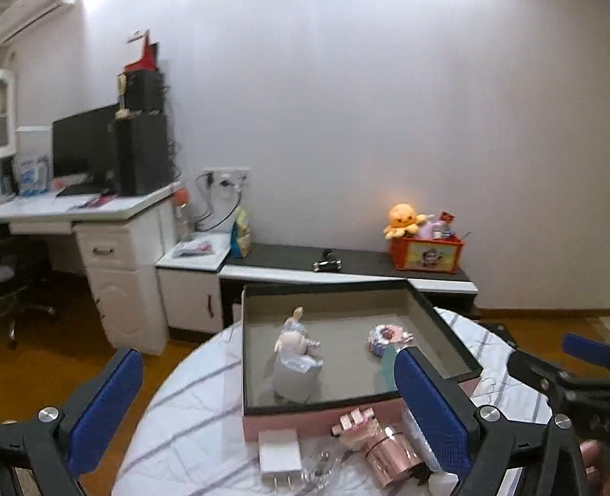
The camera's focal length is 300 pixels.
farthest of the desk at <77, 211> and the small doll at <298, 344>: desk
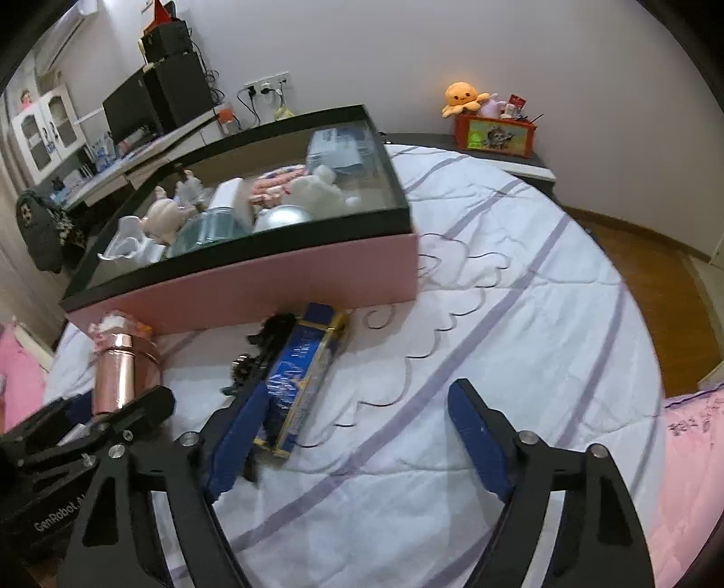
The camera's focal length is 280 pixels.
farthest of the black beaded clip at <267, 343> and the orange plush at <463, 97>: orange plush
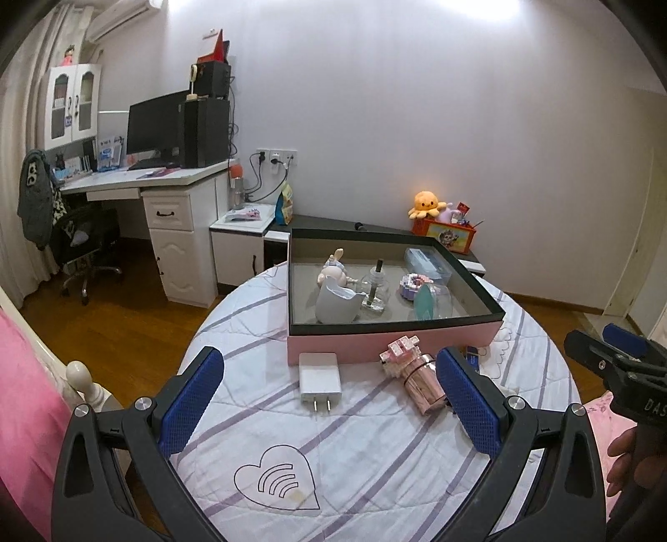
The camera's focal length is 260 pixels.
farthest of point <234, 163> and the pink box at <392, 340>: point <234, 163>
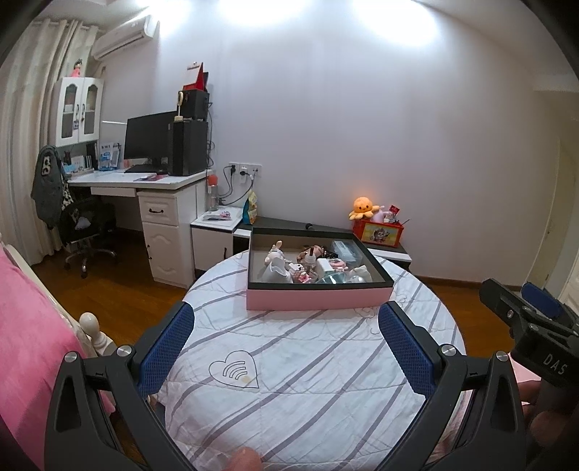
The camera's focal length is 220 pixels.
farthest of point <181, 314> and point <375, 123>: point <375, 123>
